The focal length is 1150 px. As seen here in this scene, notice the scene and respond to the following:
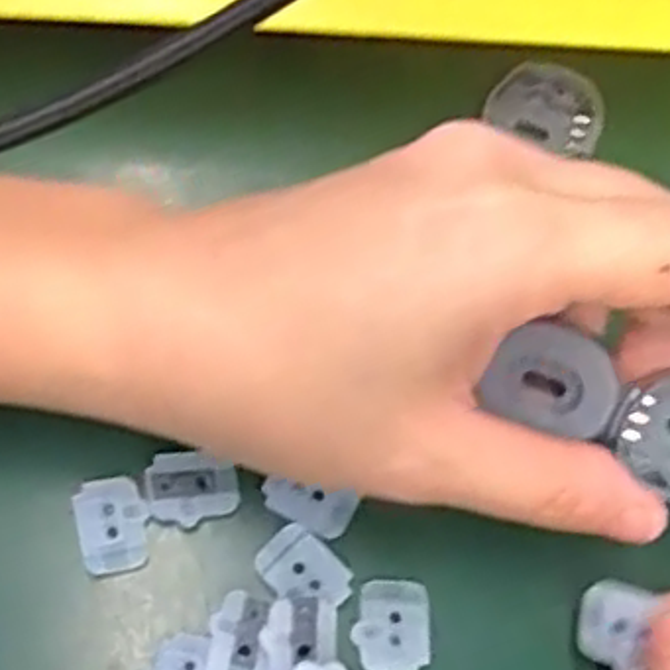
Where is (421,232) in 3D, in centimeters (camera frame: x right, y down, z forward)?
(1.5, -1.8, 21.2)

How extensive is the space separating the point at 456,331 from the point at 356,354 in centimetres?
1.9

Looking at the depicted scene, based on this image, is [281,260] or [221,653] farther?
[221,653]

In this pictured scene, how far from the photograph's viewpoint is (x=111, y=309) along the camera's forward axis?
0.727 feet

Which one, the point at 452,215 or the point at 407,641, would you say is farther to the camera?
the point at 407,641

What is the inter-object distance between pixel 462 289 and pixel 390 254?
1.5 cm

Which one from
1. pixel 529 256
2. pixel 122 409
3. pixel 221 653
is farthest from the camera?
pixel 221 653

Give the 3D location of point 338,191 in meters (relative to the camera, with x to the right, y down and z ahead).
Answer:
(0.001, -0.027, 0.227)

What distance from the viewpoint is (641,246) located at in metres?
0.210

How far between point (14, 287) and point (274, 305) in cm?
5.1

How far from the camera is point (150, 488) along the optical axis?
0.265m

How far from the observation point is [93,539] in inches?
10.19

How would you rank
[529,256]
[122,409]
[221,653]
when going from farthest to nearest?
1. [221,653]
2. [122,409]
3. [529,256]

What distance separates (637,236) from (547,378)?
0.140ft

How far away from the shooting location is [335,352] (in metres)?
0.216

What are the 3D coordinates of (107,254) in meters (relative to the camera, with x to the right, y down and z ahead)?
(-0.045, -0.016, 0.228)

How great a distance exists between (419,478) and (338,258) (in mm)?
46

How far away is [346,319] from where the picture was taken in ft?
0.703

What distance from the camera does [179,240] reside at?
23.0 centimetres

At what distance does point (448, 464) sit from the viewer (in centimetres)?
22.4

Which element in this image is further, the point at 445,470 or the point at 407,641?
the point at 407,641

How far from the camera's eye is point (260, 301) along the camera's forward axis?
21.8 cm
